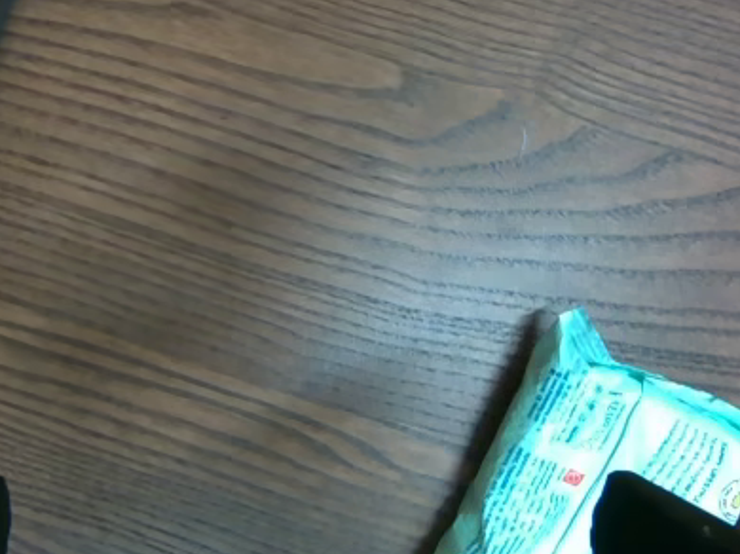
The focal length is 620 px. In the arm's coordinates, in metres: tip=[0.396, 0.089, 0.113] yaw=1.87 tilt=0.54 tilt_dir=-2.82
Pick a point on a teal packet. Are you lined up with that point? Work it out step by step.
Teal packet: at (602, 420)
Spot straight below the gripper: (296, 406)
Error right in the image ≈ 0.091 m
Error up in the image ≈ 0.001 m
Image right, in the arm's axes = (cos(yaw), sin(yaw)) = (cos(1.87), sin(1.87)) = (-0.295, 0.956)
Image up, in the arm's axes = (-sin(yaw), cos(yaw)) = (-0.956, -0.295)
Move = error right × image right + error up × image up = 0.091 × (-0.295, 0.956) + 0.001 × (-0.956, -0.295) = (-0.028, 0.087) m
Goal = tip + move = (0.396, 0.089) + (-0.028, 0.087) = (0.368, 0.176) m
Length of the move = √((-0.028)² + 0.087²) = 0.091 m
Lined up (within 0.02 m)? 0.091 ≥ 0.02, so no
